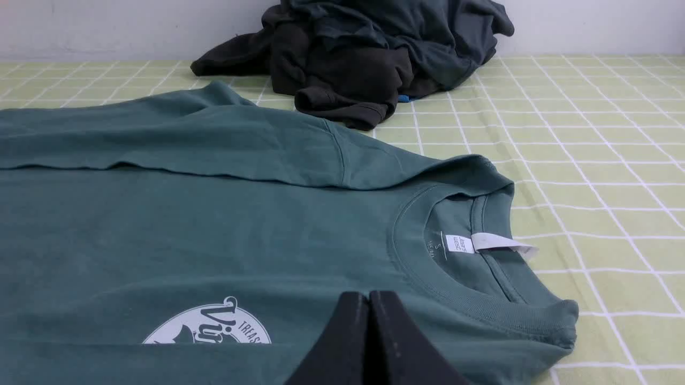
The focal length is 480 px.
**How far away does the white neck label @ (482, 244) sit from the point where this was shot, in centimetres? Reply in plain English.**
The range from the camera to the white neck label @ (482, 244) is 36.2 cm.

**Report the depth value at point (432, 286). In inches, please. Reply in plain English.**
The distance from the camera to point (432, 286) is 12.9 in.

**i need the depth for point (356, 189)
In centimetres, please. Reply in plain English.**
The camera sees point (356, 189) at a depth of 43.4 cm.

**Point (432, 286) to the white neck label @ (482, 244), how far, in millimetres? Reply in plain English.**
The distance of point (432, 286) from the white neck label @ (482, 244) is about 60 mm.

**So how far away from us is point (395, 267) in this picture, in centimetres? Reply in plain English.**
The estimated depth of point (395, 267) from the camera is 34.6 cm.

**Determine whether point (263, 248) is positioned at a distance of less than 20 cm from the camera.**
nope

